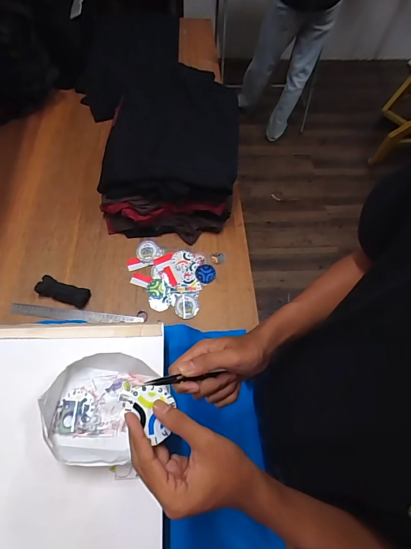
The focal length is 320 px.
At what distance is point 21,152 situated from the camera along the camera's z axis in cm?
102.0

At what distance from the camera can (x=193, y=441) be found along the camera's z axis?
311 mm

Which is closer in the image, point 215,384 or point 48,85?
point 215,384

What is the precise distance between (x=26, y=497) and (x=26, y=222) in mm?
677

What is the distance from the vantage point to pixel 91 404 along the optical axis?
52.5 centimetres

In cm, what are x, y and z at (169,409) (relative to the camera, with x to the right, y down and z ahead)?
(-3.8, 14.0, 32.8)

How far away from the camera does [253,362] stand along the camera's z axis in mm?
380

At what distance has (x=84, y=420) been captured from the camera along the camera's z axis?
512mm

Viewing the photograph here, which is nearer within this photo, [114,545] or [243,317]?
[114,545]

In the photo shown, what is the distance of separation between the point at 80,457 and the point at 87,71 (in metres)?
1.10

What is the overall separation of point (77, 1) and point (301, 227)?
58.29 inches

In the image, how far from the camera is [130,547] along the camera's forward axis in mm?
455

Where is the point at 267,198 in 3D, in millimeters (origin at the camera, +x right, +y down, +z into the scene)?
(397, -484, 2021)

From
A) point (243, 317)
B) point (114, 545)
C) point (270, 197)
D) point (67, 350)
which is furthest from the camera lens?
point (270, 197)

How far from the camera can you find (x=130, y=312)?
0.80 metres

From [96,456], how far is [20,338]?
257 millimetres

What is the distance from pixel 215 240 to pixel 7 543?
0.73 m

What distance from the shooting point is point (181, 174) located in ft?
2.56

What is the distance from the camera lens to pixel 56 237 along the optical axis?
875mm

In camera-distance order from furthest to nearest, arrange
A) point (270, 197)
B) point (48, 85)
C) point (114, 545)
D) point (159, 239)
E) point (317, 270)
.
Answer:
point (270, 197) > point (317, 270) > point (48, 85) > point (159, 239) > point (114, 545)

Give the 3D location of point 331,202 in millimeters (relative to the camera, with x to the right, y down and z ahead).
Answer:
(824, -471, 2073)

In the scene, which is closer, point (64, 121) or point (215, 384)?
point (215, 384)

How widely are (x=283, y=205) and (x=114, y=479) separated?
1.82 metres
